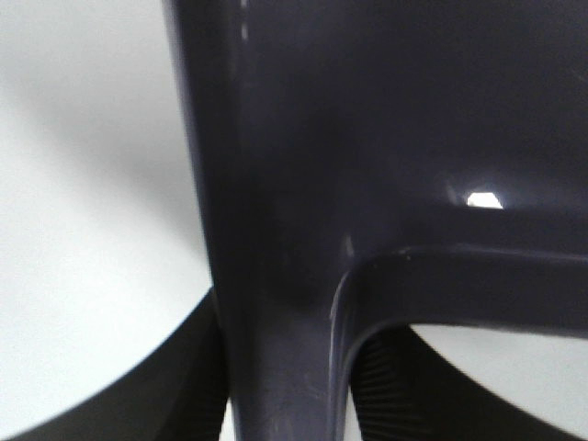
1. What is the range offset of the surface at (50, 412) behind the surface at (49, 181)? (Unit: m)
0.073
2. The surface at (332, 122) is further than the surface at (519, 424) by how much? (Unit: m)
0.052
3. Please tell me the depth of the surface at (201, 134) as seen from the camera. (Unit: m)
0.120
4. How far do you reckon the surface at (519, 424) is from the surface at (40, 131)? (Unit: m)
0.130
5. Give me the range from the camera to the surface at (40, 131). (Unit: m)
0.127
